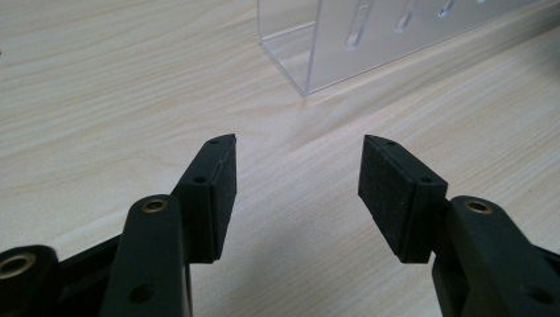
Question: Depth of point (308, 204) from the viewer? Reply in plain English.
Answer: About 0.146 m.

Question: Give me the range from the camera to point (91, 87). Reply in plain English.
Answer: It's roughly 0.182 m from the lens.

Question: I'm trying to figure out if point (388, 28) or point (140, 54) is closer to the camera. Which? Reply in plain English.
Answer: Point (388, 28), I think.

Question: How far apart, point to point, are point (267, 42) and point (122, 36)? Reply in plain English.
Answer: The distance is about 0.107 m.

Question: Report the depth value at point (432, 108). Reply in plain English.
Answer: It's about 0.183 m away.

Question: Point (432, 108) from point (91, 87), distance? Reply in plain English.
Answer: Roughly 0.219 m in a straight line.

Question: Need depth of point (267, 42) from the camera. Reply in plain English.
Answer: It's about 0.210 m away.

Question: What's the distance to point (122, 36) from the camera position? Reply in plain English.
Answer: Around 0.209 m.

